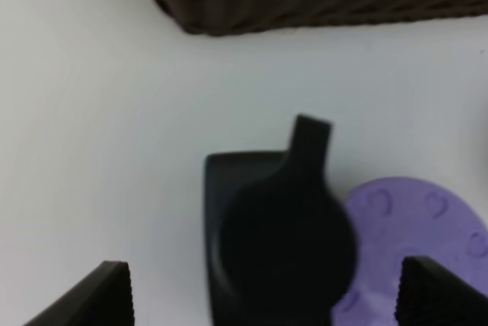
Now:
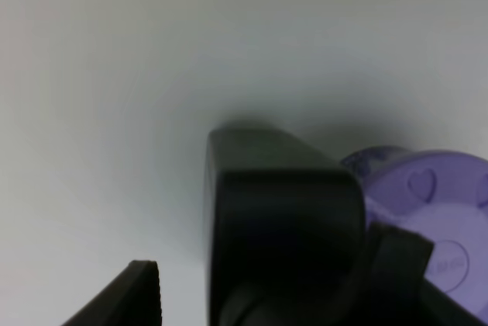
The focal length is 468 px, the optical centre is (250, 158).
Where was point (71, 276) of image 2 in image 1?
hidden
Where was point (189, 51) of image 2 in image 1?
[194, 130]
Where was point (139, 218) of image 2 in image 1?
[156, 258]
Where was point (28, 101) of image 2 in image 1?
[77, 170]
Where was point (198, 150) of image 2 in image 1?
[203, 202]
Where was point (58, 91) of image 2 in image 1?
[100, 162]
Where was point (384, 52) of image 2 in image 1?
[337, 125]
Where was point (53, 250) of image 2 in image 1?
hidden
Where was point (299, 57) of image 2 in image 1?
[274, 131]
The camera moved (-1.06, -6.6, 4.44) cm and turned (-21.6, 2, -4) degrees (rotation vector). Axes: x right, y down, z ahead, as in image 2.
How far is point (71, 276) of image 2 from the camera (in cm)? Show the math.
In image 1: hidden, so can't triangulate
Estimated depth ≈ 18.5 cm
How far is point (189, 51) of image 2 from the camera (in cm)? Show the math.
In image 1: (194, 130)
Lens distortion: small
With the camera's turn undone = (194, 130) rotated by (21.6, -2, 4) degrees = (179, -66)
Disparity in y = -66 - 51 = -117 px
Pixels from centre = -66 - 158 = -224 px
Depth = (focal length · move down - pixels from centre · move ahead) / disparity = (468 · (-6.6) - (-224) · 4.44) / (-117) = (-3088.8 - (-994.56)) / (-117) = -2094.24 / (-117) = 17.9 cm
